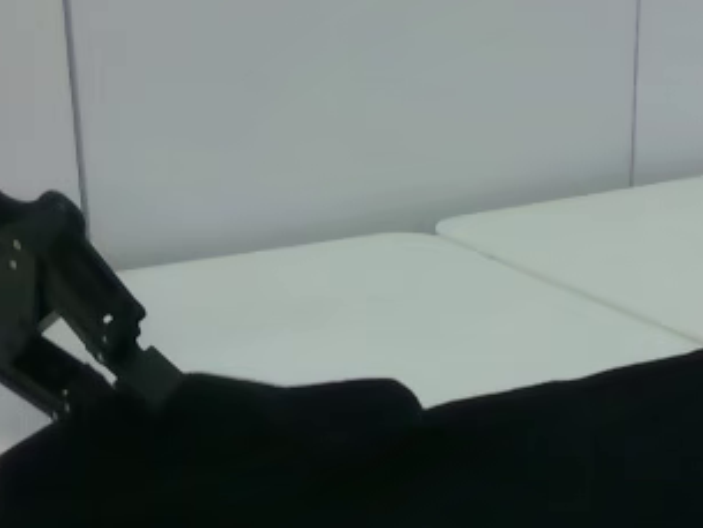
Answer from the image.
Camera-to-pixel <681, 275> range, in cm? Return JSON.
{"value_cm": 75.9}
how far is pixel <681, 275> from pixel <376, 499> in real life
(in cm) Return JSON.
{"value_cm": 33.2}
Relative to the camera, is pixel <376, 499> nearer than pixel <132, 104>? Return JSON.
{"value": true}
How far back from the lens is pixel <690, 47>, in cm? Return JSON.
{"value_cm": 96.5}
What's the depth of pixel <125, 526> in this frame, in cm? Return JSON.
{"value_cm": 46.1}
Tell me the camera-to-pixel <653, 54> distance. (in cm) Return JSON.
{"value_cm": 95.3}
